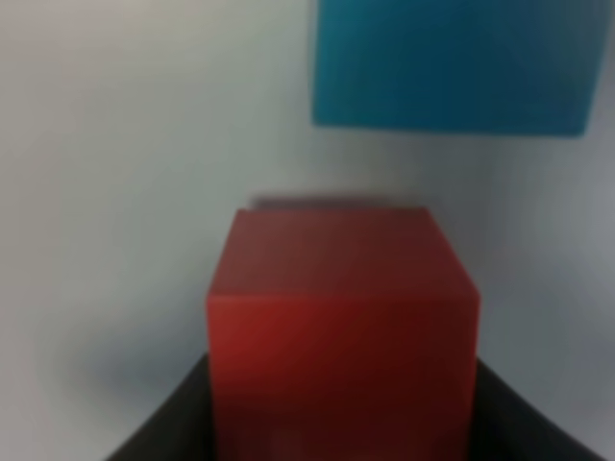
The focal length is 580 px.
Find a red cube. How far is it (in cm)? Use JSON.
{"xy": [341, 299], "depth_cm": 9.3}
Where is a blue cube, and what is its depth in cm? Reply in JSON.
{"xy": [452, 62], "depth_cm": 10.9}
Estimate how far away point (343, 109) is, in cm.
11.1
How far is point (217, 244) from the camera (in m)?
0.129
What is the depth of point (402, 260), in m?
0.104
